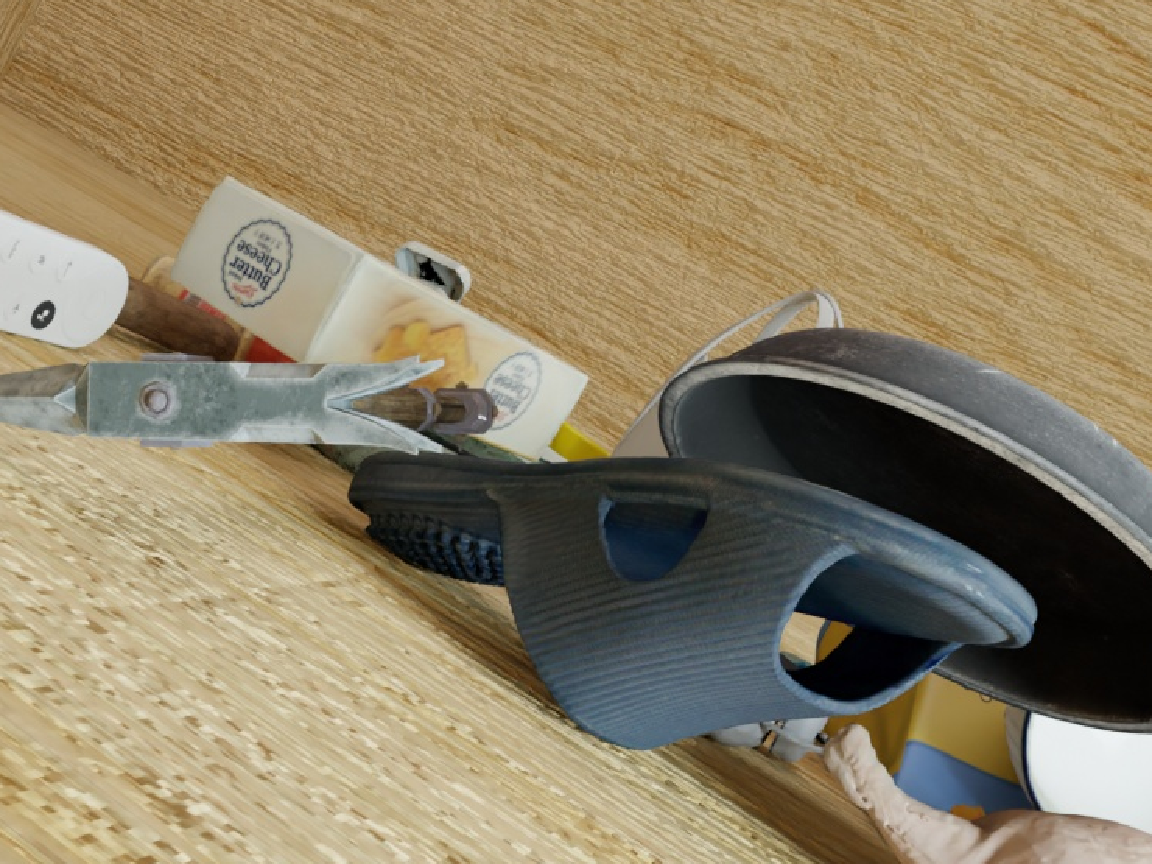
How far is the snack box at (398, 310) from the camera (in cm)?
71.1
